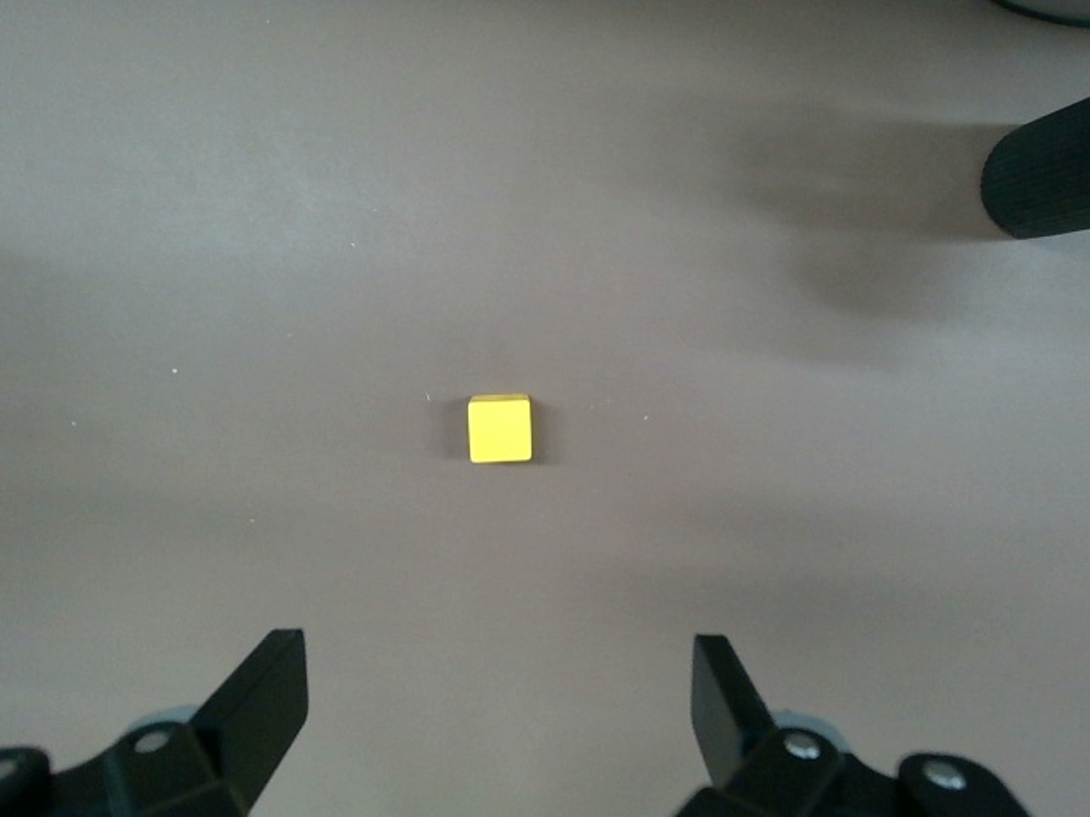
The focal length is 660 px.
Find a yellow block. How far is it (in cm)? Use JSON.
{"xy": [501, 438], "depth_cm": 53.2}
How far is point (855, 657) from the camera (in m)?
0.62
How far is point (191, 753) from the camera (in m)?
0.11
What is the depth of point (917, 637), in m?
0.62
